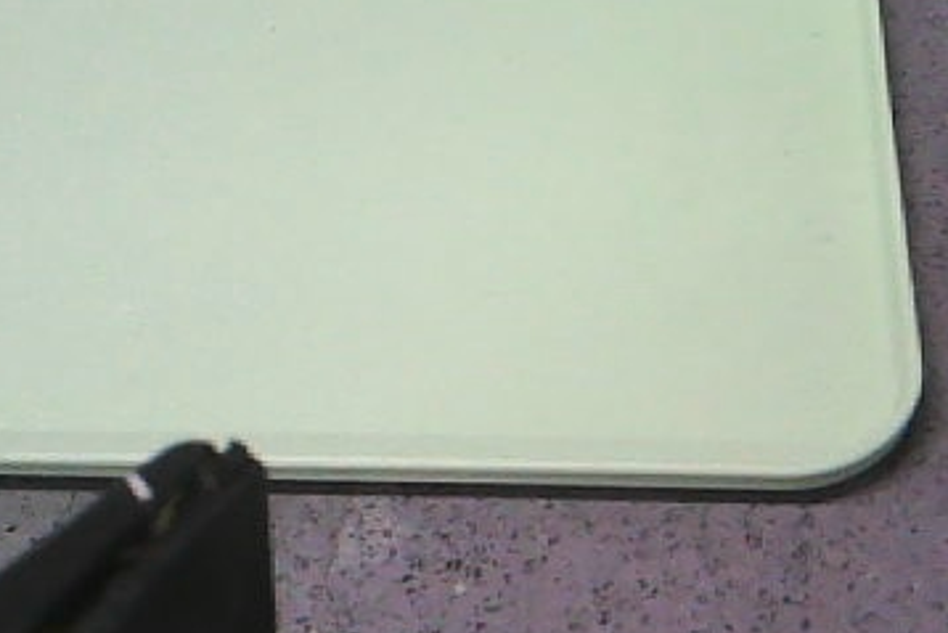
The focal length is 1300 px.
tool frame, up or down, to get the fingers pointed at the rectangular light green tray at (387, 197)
down

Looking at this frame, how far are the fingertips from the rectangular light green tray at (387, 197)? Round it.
29 cm

